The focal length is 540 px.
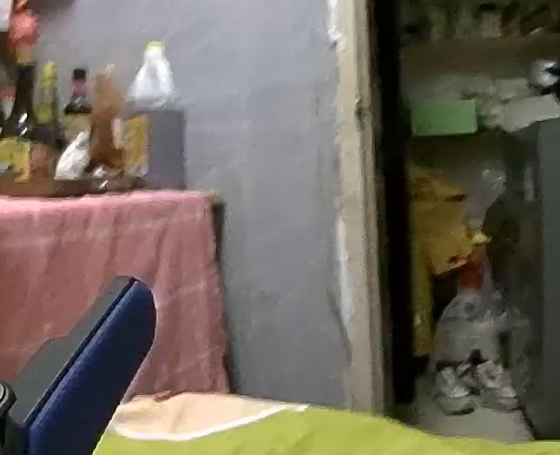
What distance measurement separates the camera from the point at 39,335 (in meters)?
0.517

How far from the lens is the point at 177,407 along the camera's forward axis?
1.751 ft

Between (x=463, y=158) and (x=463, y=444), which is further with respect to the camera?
(x=463, y=158)

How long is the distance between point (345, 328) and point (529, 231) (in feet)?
2.084

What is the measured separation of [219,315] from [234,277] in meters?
0.095

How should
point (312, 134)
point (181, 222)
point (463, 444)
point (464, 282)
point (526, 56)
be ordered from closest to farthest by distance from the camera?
point (463, 444)
point (181, 222)
point (312, 134)
point (464, 282)
point (526, 56)

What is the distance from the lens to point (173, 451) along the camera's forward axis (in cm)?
48.0

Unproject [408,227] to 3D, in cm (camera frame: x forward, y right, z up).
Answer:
(157.7, 38.3, -0.5)

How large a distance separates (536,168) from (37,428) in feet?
3.996

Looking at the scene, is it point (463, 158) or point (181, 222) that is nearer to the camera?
point (181, 222)

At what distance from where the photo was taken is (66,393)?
8.8 cm

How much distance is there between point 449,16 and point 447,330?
48.49 inches

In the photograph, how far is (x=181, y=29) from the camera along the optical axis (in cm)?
94.5

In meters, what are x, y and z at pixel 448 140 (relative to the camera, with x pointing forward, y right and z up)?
(1.920, 0.632, 0.322)

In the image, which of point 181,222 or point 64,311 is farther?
point 181,222

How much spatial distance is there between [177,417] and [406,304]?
117.0cm

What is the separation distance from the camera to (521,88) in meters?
1.898

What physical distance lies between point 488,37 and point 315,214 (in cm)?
145.0

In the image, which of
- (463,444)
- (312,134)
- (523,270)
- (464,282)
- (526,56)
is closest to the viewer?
(463,444)

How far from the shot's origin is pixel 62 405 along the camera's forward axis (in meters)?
0.086

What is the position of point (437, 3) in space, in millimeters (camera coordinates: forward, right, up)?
(1963, 629, 906)

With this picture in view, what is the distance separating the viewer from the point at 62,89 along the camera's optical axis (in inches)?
41.30

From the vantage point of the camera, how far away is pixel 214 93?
934 millimetres
